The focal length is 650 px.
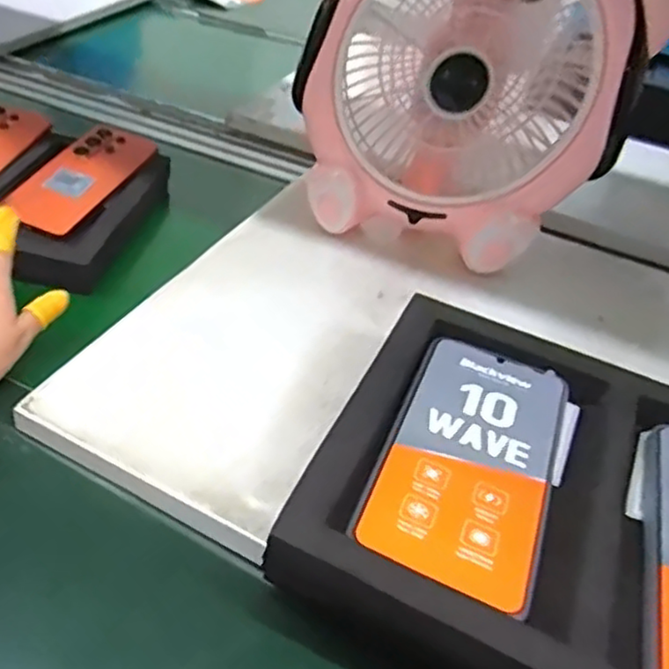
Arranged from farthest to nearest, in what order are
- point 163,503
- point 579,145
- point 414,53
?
point 414,53, point 579,145, point 163,503

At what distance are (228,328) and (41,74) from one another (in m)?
0.617

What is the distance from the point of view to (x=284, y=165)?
2.573ft

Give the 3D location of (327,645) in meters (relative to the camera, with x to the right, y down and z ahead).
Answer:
(-0.005, 0.152, 0.310)

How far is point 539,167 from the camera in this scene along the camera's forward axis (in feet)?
1.846

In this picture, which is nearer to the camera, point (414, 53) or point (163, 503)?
point (163, 503)

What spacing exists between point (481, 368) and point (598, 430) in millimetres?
68

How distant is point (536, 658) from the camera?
25.3 centimetres

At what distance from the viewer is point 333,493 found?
0.294m

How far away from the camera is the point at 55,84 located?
0.840 meters

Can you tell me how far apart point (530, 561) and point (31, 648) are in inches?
9.32

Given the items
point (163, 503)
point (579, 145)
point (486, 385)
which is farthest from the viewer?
point (579, 145)

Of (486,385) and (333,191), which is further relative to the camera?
(333,191)

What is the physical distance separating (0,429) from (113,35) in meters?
1.055

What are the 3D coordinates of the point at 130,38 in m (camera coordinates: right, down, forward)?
(-0.388, -0.549, 1.216)

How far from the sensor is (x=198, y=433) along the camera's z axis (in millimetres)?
385

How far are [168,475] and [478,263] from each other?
34.0cm

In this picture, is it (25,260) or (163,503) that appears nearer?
(163,503)

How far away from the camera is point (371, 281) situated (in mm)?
560

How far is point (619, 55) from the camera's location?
522 mm

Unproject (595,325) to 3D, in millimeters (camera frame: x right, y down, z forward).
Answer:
(202, -4, 576)

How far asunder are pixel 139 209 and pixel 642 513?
0.460 meters

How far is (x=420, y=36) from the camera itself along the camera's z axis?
0.636 metres
